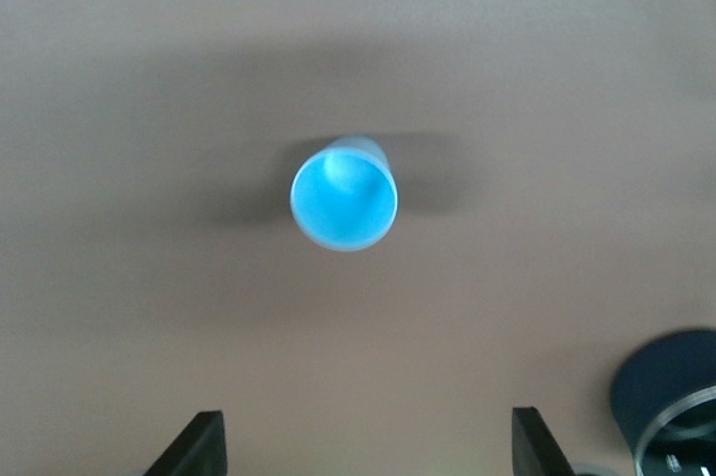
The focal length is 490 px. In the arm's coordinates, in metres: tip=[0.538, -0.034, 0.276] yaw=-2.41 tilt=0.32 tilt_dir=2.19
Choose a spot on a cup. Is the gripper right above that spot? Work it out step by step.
Cup: at (344, 194)
Going straight down, the gripper lands at: (398, 165)
Offset right in the image ~ -0.047 m
Offset up in the image ~ -0.024 m
Image right, in the arm's axes = (cos(yaw), sin(yaw)) = (cos(-2.41), sin(-2.41)) = (-0.744, -0.668)
Image up, in the arm's axes = (-sin(yaw), cos(yaw)) = (0.668, -0.744)
Move = offset right * image right + offset up * image up = -0.047 * (-0.744, -0.668) + (-0.024) * (0.668, -0.744) = (0.019, 0.049) m
Target = tip + move = (0.538, -0.034) + (0.019, 0.049) = (0.557, 0.015) m
Distance to move = sqrt(0.019**2 + 0.049**2) = 0.053 m
Lined up (within 0.02 m)? 0.053 >= 0.02, so no
